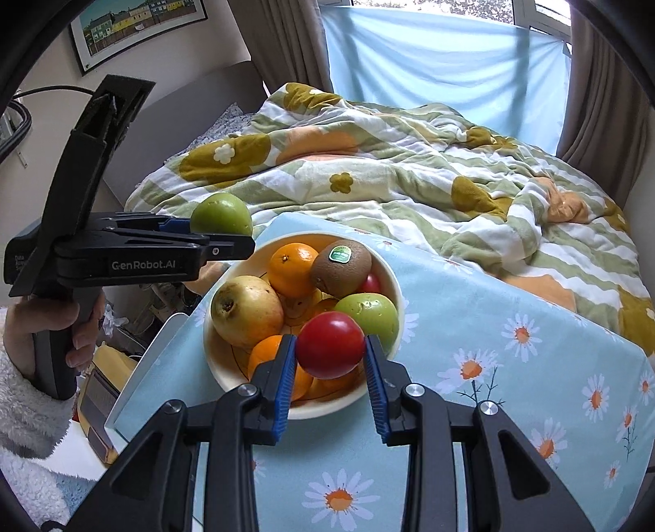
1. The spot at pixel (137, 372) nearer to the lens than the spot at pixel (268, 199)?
Yes.
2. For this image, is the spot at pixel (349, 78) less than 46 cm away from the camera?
No.
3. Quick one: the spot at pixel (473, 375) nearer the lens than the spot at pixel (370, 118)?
Yes.
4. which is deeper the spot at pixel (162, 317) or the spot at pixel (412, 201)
The spot at pixel (162, 317).
